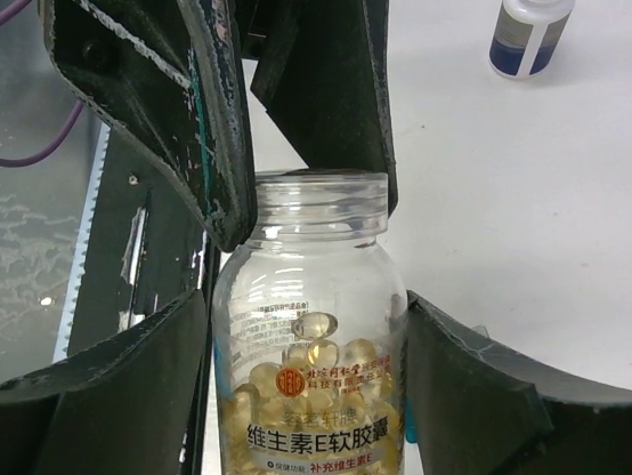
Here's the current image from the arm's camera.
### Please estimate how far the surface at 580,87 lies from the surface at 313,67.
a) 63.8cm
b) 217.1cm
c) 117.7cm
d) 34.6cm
d) 34.6cm

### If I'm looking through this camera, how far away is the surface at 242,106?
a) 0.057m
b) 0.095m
b) 0.095m

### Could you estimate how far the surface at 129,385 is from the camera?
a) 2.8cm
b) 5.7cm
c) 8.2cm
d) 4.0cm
c) 8.2cm

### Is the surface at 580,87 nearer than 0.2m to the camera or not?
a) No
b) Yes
a) No

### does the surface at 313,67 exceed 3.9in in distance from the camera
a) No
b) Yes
b) Yes

